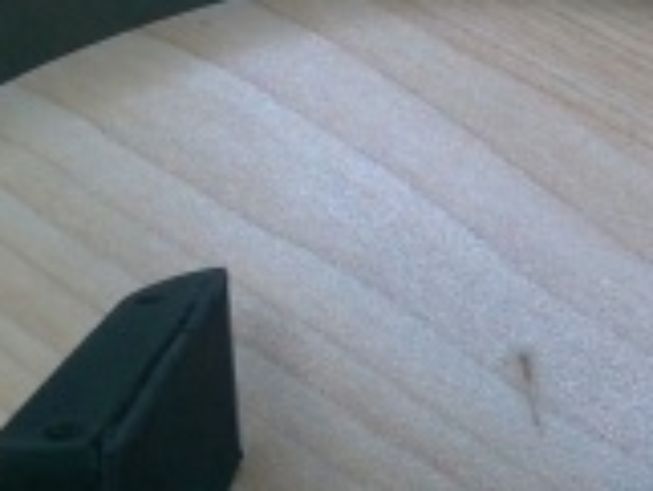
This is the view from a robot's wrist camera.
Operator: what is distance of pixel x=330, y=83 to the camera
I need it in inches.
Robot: I'd say 5.3 in.
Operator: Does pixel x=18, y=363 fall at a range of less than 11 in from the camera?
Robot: Yes.
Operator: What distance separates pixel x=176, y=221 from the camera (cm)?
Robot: 12.5 cm from the camera.
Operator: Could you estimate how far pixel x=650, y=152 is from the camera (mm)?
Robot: 123 mm.
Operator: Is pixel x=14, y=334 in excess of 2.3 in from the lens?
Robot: Yes.
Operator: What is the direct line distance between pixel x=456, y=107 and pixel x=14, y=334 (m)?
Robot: About 0.068 m, straight-line.
